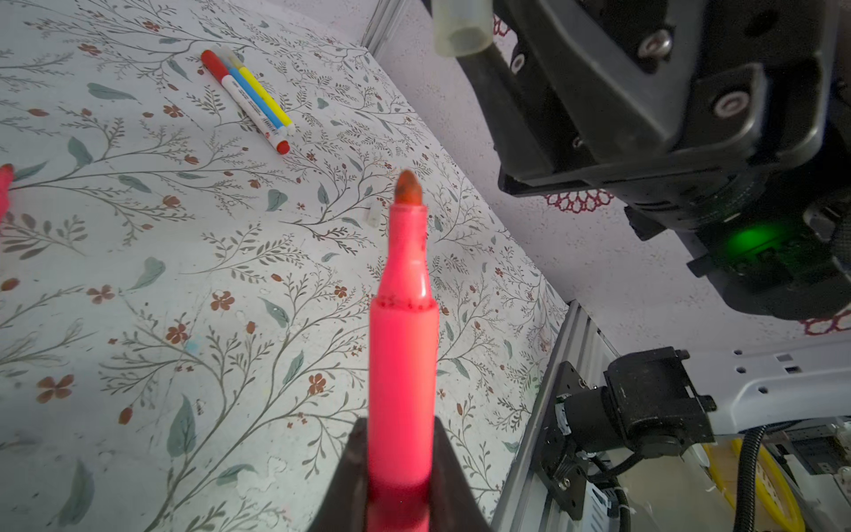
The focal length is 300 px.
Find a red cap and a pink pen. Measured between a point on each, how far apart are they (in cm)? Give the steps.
Red cap: at (211, 60), depth ≈ 35.2 cm
Pink pen: at (403, 309), depth ≈ 6.3 cm
Offset across the image ≈ 32.3 cm
Depth offset = 35.2 − 6.3 = 28.9 cm
Total distance = √(offset across the image² + depth offset²) = √(32.3² + 28.9²) = 43.3 cm
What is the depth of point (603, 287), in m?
0.604
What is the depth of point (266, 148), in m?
0.347
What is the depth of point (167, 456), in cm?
17.3
